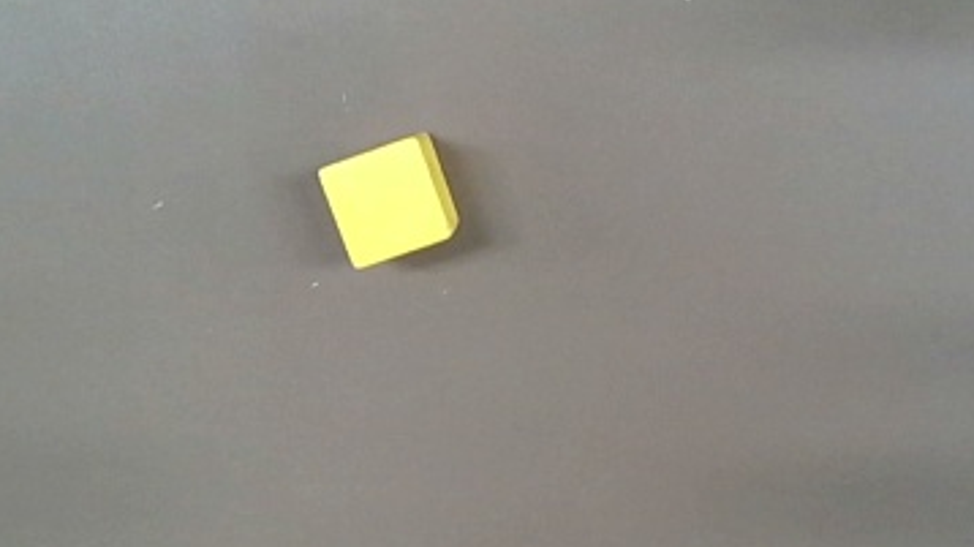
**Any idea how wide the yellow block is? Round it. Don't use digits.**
Five centimetres

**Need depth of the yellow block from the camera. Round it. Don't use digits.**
Forty-eight centimetres

